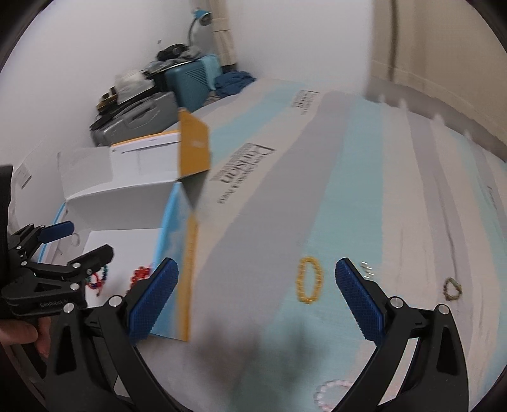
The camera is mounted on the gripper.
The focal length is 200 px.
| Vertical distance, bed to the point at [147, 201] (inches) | 3.3 |
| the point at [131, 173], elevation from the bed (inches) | 0.9 |
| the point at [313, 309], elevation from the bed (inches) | 0.0 |
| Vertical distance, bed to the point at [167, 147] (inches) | 2.6 |
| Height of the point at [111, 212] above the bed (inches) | 2.5 |
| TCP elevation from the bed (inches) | 7.1 |
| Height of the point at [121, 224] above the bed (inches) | 0.9 |
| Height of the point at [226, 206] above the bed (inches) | 0.0 |
